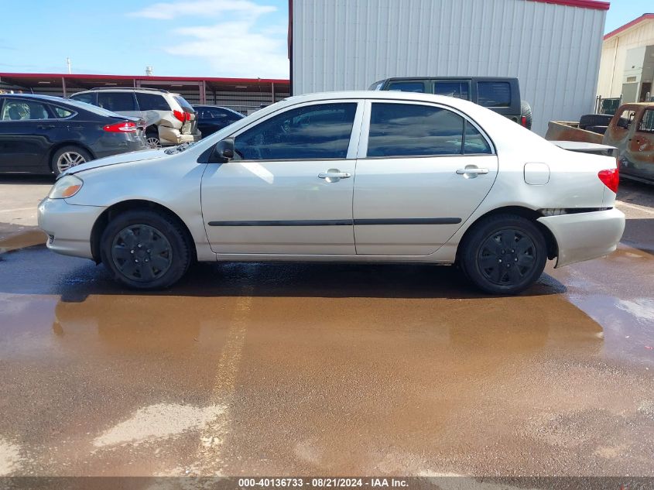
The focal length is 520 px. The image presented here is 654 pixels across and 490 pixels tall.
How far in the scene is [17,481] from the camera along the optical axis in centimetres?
221

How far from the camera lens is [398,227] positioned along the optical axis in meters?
4.19

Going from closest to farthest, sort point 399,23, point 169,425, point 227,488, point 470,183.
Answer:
point 227,488 → point 169,425 → point 470,183 → point 399,23

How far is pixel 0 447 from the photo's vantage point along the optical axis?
2.43 meters

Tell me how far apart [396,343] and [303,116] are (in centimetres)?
195

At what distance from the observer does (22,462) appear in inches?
91.6

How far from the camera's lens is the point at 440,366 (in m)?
3.24

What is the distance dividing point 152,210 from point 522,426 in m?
3.16

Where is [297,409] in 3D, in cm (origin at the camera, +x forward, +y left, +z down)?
(277, 16, 87)

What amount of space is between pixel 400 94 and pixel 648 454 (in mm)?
3046

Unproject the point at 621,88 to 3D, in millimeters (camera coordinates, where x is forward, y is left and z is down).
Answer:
(26797, -15055, -7982)

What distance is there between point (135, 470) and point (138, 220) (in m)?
2.41

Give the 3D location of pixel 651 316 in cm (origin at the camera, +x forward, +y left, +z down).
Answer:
(409, -253, 56)

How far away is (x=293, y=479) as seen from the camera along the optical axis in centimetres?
225

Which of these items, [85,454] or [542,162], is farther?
[542,162]

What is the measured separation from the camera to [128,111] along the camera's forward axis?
13.6 meters

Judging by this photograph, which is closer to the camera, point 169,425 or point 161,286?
point 169,425

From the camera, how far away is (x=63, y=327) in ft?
12.4

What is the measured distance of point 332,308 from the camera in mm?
4145

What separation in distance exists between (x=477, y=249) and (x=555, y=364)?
123 centimetres

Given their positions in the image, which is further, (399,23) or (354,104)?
(399,23)

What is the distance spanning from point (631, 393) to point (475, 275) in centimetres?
156

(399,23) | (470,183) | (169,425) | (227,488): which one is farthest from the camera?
(399,23)
